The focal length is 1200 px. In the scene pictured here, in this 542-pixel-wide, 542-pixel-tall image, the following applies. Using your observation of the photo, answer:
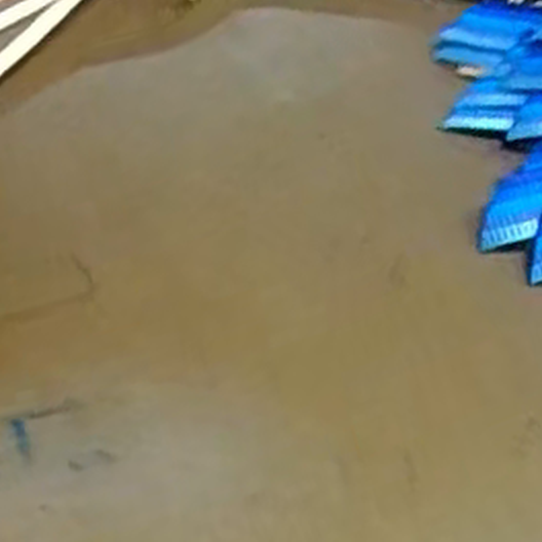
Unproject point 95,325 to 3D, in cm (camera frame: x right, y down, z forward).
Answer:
(-5.8, 1.8, 40.0)

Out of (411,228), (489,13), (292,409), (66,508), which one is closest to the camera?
(66,508)

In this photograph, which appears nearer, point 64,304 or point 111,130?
point 64,304

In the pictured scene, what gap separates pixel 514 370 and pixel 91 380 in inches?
5.61

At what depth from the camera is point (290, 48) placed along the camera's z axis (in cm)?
51.8

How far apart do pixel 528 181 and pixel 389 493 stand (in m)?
0.146

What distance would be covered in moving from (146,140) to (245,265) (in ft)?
0.228

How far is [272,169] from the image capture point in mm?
458

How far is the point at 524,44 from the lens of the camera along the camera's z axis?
505 mm

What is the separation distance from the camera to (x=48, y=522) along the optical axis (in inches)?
13.80

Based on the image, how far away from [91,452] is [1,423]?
0.095 ft

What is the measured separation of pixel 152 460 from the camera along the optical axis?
371mm

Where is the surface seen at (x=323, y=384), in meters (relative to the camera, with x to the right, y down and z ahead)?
(0.017, 0.037, 0.400)

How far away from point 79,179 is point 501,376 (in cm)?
16.5

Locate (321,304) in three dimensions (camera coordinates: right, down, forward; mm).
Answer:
(17, 11, 422)

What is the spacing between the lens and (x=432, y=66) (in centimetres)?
52.2

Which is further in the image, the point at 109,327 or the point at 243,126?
the point at 243,126

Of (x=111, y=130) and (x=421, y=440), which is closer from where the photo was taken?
(x=421, y=440)

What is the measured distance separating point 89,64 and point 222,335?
0.144 metres

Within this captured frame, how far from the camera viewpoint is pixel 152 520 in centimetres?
35.6

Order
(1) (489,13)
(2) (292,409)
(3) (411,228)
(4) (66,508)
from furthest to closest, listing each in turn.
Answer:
(1) (489,13) → (3) (411,228) → (2) (292,409) → (4) (66,508)

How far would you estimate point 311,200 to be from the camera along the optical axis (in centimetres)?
45.4

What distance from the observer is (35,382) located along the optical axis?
37.9cm
